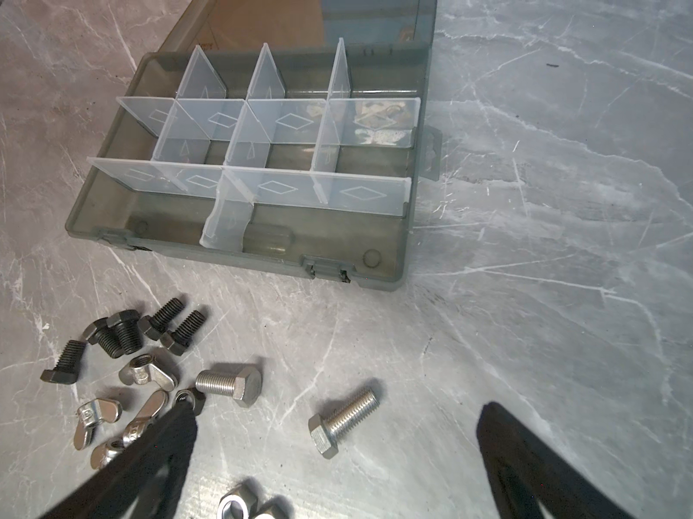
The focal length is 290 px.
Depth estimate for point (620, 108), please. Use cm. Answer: approximately 25.1 centimetres
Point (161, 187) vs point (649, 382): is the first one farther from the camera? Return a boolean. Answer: true
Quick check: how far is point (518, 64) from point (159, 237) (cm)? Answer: approximately 38.4 centimetres
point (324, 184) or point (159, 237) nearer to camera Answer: point (324, 184)
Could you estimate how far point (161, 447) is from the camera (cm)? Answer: approximately 7.7 centimetres
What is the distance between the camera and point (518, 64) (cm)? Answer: approximately 27.9 centimetres
